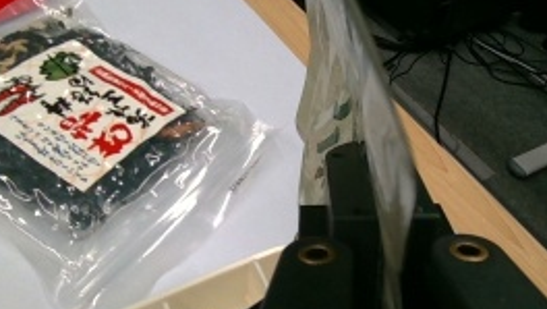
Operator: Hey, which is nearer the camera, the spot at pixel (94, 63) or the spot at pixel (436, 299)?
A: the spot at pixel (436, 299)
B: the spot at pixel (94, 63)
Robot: A: the spot at pixel (436, 299)
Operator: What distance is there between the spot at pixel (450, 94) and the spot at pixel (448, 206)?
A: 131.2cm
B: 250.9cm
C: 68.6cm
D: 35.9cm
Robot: A: 131.2cm
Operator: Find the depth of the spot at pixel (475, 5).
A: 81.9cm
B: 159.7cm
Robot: B: 159.7cm
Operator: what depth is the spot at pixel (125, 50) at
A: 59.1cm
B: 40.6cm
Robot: B: 40.6cm
